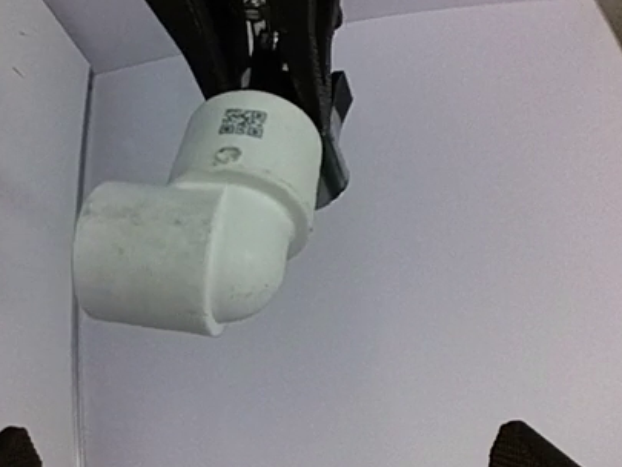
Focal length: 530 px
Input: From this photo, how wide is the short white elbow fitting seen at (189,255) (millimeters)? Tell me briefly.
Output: Something like 50 millimetres.
